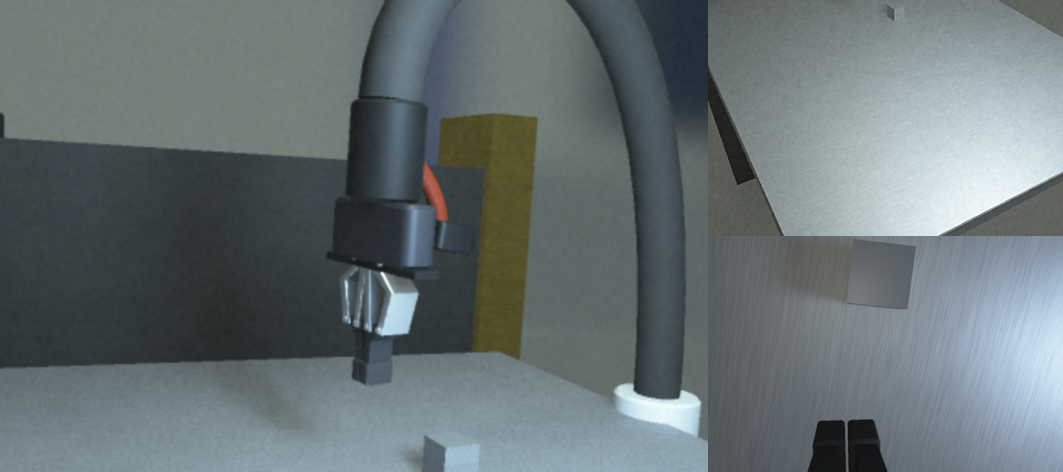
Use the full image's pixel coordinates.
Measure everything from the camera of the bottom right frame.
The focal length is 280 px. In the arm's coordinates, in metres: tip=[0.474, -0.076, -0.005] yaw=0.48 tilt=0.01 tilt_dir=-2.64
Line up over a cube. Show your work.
Cube: pixel (880, 274)
Where the gripper would land: (846, 387)
Offset right in the picture ~ 0.019 m
Offset up in the picture ~ 0.070 m
Picture right, in the arm's axes = (cos(yaw), sin(yaw)) = (cos(0.48), sin(0.48)) = (0.887, 0.462)
Picture up, in the arm's axes = (-sin(yaw), cos(yaw)) = (-0.462, 0.887)
Move = offset right * picture right + offset up * picture up = 0.019 * (0.887, 0.462) + 0.070 * (-0.462, 0.887) = (-0.015, 0.071) m
Goal = tip + move = (0.474, -0.076) + (-0.015, 0.071) = (0.459, -0.005) m
Length of the move = sqrt((-0.015)**2 + 0.071**2) = 0.073 m
Lined up before moving (within 0.02 m)? 0.073 >= 0.02, so no
